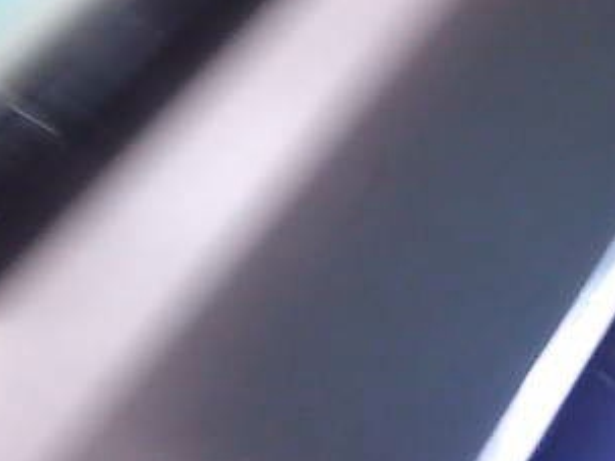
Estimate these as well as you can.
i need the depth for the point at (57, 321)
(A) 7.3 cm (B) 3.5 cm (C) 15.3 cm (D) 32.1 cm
D
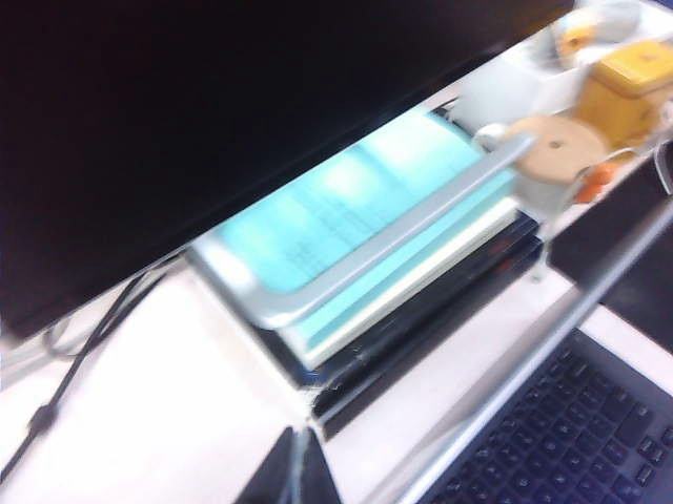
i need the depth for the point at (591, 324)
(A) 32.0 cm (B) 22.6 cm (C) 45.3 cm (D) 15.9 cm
C
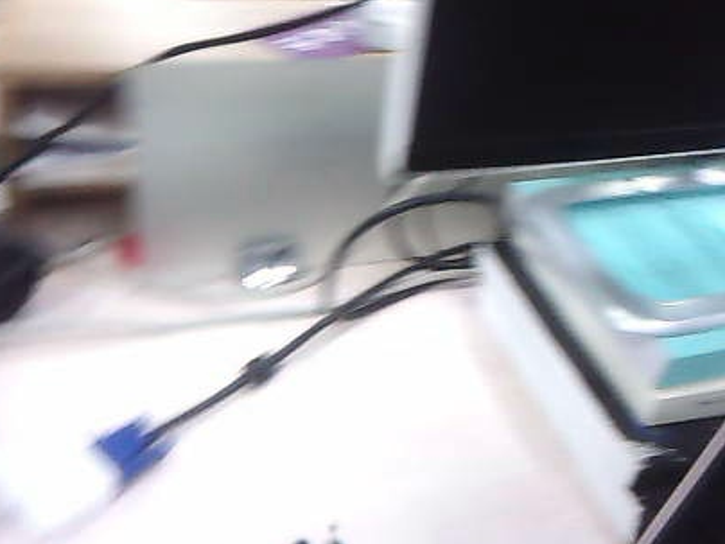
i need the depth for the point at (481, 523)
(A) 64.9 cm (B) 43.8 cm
B
